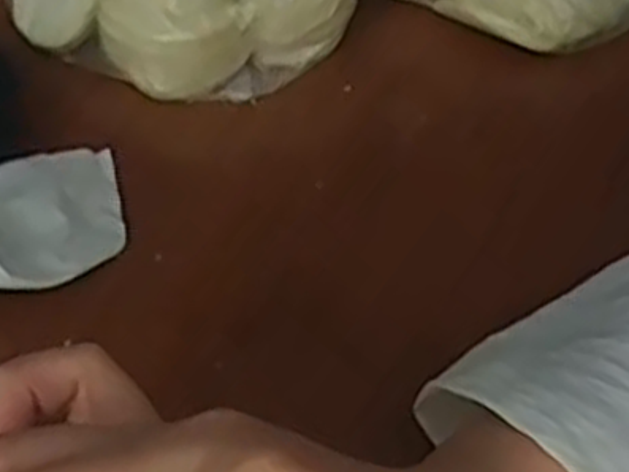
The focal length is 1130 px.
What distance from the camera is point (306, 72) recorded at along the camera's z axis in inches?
17.81

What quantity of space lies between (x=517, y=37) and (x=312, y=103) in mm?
86

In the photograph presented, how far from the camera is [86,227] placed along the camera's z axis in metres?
0.39

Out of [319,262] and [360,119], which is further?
[360,119]

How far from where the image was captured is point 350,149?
42.2 cm

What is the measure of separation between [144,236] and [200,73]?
69mm

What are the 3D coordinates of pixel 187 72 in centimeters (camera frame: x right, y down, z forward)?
(-4.7, -6.2, 42.9)

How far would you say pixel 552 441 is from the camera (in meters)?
0.27

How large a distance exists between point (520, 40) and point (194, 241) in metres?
0.15

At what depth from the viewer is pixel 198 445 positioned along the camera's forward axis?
220 millimetres

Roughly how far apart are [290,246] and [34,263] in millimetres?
85

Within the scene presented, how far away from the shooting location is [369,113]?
0.43 meters

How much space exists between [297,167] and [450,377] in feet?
0.45

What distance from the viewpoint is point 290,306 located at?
38.3cm

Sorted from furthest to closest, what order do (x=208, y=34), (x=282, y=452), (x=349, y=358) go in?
1. (x=208, y=34)
2. (x=349, y=358)
3. (x=282, y=452)

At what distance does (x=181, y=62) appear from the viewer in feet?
1.40

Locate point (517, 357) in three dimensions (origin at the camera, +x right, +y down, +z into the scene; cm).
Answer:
(5.6, 3.3, 30.7)

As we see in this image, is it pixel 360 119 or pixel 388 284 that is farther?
pixel 360 119

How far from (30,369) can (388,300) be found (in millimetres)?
153

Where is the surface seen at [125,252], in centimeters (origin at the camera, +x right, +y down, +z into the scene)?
(-6.5, 0.6, 39.7)

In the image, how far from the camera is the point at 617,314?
31.2cm

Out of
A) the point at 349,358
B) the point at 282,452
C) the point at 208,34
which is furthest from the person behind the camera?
the point at 208,34

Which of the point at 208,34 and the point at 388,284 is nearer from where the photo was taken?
the point at 388,284
